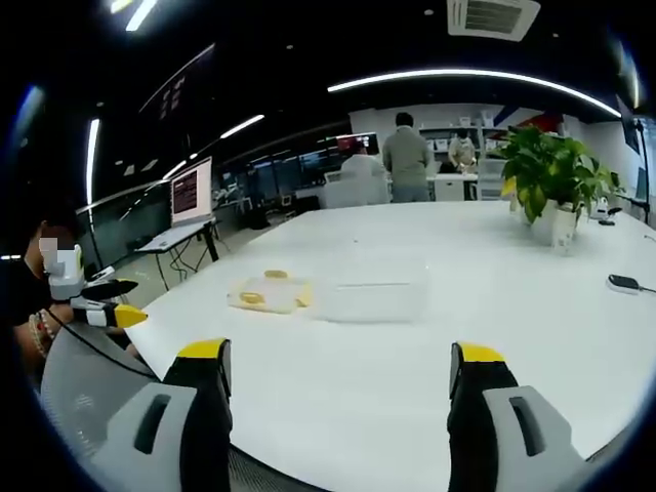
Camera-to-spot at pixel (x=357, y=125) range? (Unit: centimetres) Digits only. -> 517.1
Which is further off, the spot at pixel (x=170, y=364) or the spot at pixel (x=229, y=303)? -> spot at pixel (x=229, y=303)
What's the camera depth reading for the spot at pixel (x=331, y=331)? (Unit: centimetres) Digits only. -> 30.2
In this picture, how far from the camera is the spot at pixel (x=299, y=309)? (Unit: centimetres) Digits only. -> 37.1
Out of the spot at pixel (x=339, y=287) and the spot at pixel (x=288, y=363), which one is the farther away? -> spot at pixel (x=339, y=287)
